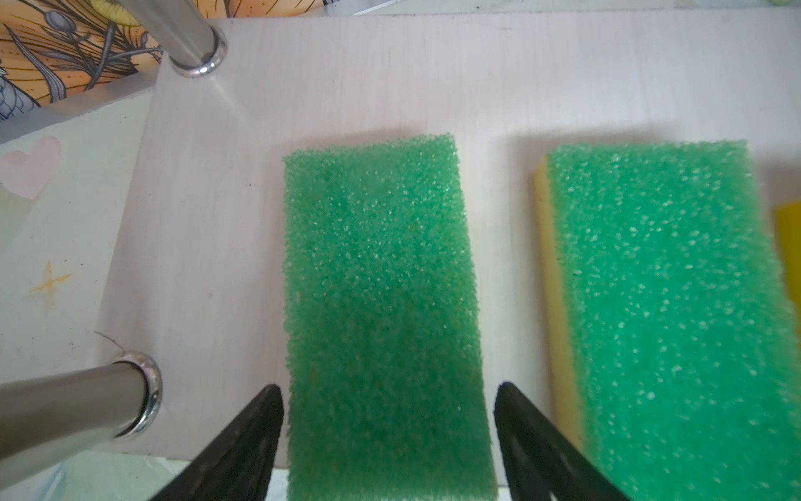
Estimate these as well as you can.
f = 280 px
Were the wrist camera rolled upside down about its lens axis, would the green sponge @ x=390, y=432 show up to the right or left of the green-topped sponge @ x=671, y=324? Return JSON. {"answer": "right"}
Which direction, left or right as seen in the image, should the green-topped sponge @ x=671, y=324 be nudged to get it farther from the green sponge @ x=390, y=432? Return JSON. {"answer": "right"}
